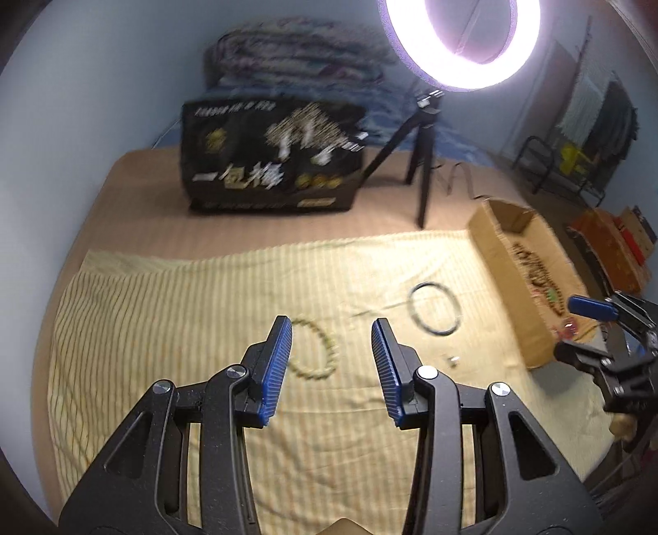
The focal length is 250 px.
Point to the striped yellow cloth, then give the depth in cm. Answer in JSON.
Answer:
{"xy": [185, 312], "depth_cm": 22.0}

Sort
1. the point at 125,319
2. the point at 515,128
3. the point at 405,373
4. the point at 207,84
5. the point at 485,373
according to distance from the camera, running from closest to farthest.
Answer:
the point at 405,373 < the point at 125,319 < the point at 485,373 < the point at 207,84 < the point at 515,128

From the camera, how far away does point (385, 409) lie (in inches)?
7.67

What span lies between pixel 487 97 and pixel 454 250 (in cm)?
181.4

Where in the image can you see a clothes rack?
[591, 119]

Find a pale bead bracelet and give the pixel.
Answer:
(313, 349)

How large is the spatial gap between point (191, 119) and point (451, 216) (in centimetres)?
42.0

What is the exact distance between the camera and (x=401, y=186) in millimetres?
430

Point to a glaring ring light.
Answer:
[462, 41]

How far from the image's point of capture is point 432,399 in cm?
6.4

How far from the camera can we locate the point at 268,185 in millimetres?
295

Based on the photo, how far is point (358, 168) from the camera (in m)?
0.311

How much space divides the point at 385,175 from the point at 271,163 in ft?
0.778

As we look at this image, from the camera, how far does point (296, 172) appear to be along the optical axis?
29.7 cm

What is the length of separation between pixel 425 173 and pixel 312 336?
26.3 centimetres

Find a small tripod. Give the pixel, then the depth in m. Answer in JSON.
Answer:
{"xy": [427, 163], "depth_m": 0.318}

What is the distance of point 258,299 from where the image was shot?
0.810 ft

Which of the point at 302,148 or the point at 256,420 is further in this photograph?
the point at 302,148

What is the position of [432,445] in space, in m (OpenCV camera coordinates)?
(0.025, 0.045, 0.045)

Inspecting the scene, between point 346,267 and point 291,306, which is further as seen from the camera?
point 346,267

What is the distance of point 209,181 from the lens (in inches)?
10.80

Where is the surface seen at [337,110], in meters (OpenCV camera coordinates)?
(0.010, -0.182, 0.272)

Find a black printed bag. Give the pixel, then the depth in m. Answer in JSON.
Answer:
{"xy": [272, 158], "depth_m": 0.282}
